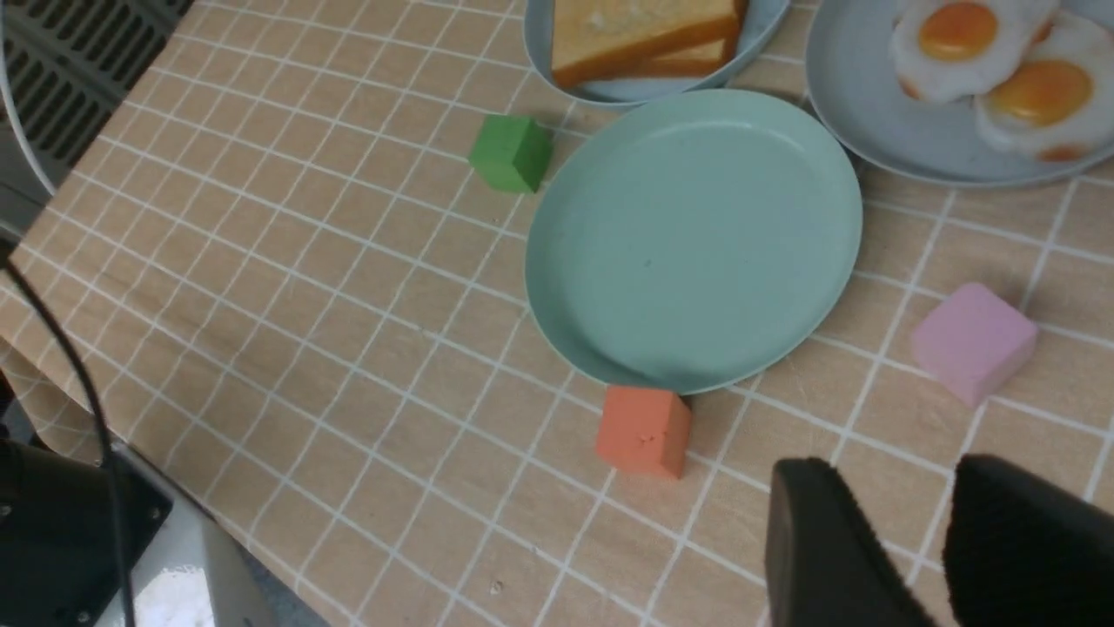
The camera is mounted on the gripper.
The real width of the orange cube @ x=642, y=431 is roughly 1.8 inches.
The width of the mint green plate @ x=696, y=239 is 7.3 inches.
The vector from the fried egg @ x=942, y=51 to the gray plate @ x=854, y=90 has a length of 1.9 inches.
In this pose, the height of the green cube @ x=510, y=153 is 1.3 inches.
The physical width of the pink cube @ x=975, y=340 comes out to 1.7 inches.
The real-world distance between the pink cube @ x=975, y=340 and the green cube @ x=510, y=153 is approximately 10.9 inches.
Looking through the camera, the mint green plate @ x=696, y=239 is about 17.5 inches away.
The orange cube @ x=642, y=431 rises 1.3 inches from the work surface.
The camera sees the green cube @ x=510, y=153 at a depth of 19.0 inches.
